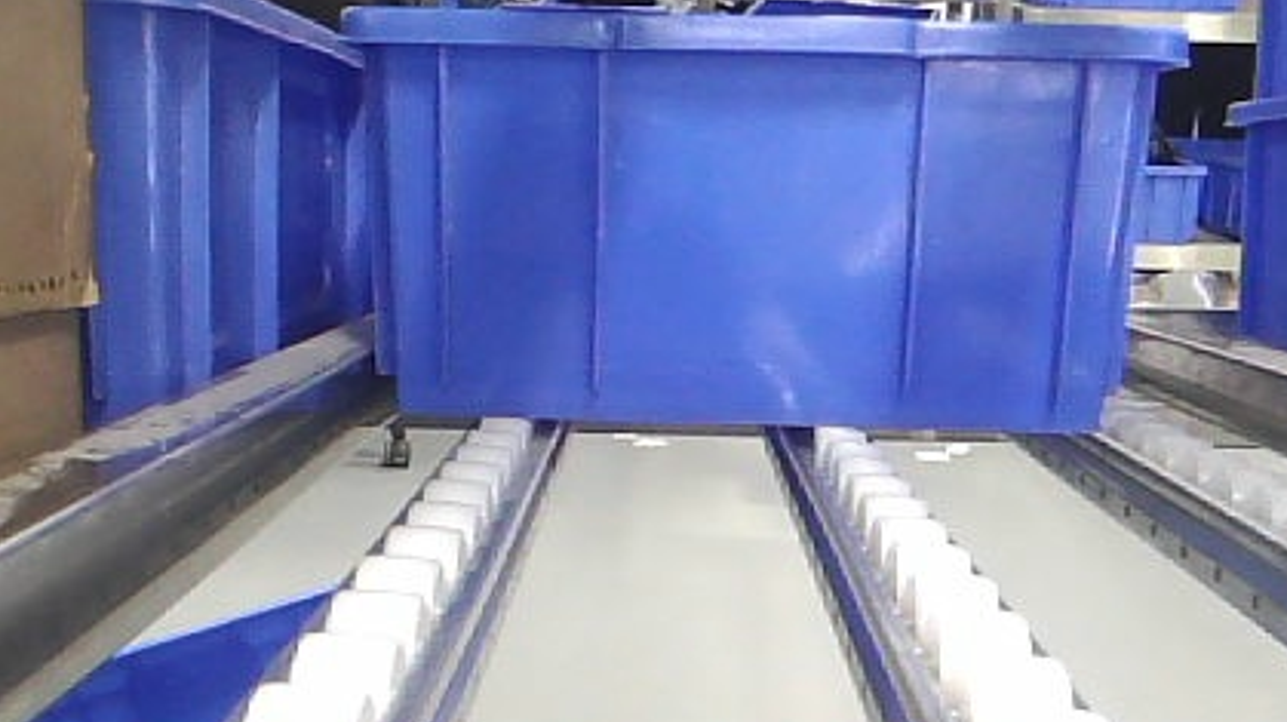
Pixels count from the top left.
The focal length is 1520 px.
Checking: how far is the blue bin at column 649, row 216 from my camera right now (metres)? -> Around 0.664 metres.
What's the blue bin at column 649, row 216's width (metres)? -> About 0.173 metres across.
